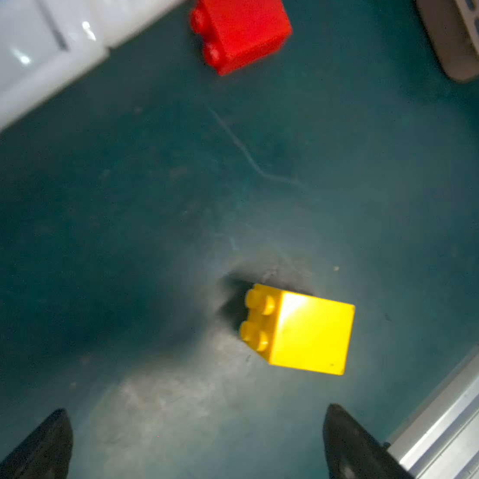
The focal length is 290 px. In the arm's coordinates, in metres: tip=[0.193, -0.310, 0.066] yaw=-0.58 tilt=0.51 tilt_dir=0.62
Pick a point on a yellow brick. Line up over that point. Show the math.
Yellow brick: pixel (294, 328)
Spot straight below the gripper: (172, 352)
Gap right in the image ≈ 0.050 m
Gap up in the image ≈ 0.016 m
Image right, in the arm's axes = (cos(yaw), sin(yaw)) = (cos(-0.58), sin(-0.58)) = (0.836, -0.548)
Image up, in the arm's axes = (-sin(yaw), cos(yaw)) = (0.548, 0.836)
Move = gap right × image right + gap up × image up = 0.050 × (0.836, -0.548) + 0.016 × (0.548, 0.836) = (0.051, -0.014) m
New position = tip + move = (0.193, -0.310) + (0.051, -0.014) = (0.244, -0.324) m
Distance to move = √(0.051² + (-0.014)²) = 0.053 m
Lined up before moving (within 0.02 m)? 0.053 ≥ 0.02, so no
